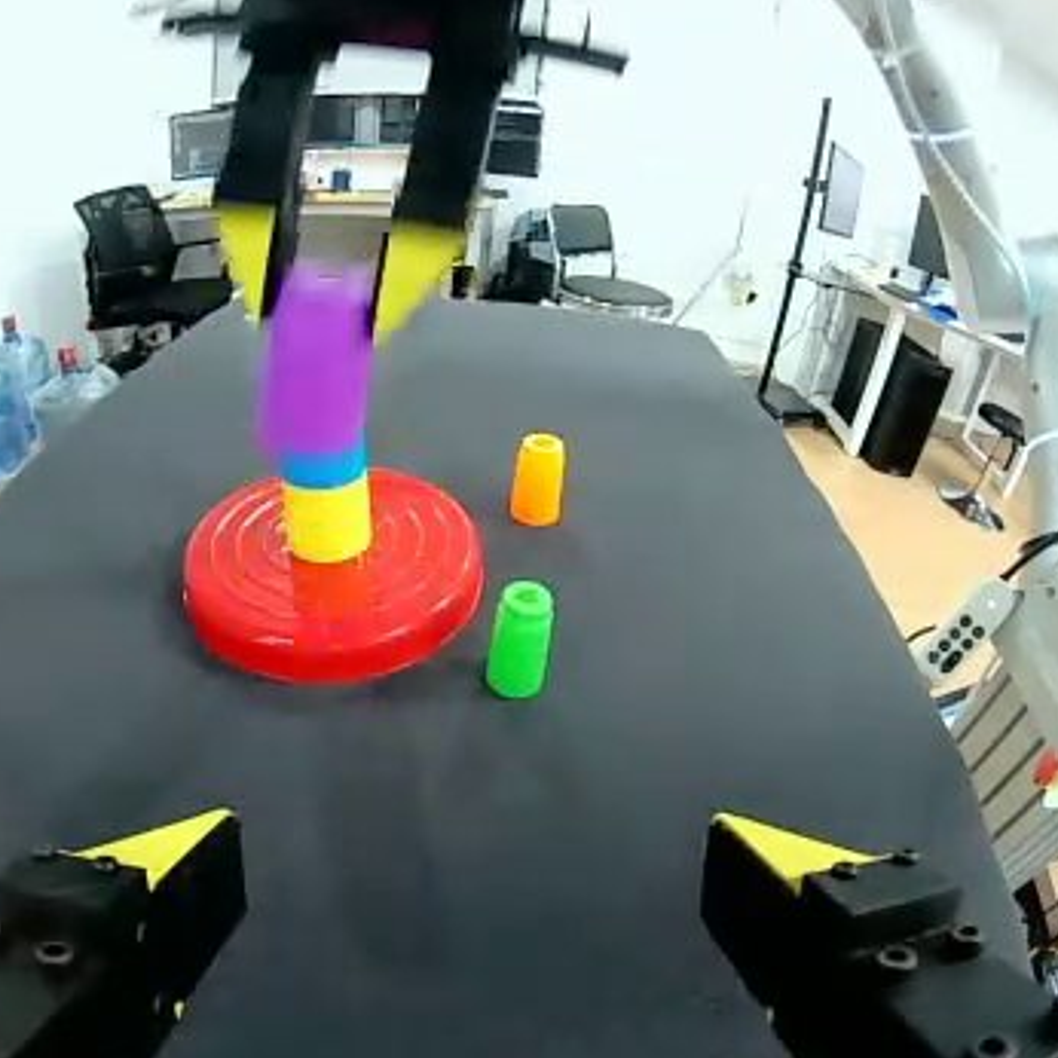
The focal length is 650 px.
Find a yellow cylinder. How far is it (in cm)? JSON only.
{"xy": [328, 521], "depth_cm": 32.3}
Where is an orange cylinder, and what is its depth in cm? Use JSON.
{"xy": [539, 460], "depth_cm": 39.8}
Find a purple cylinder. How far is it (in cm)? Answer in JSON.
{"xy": [313, 353], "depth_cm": 18.2}
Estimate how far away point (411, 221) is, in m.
0.155
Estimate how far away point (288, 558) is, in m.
0.340
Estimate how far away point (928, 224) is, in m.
2.059
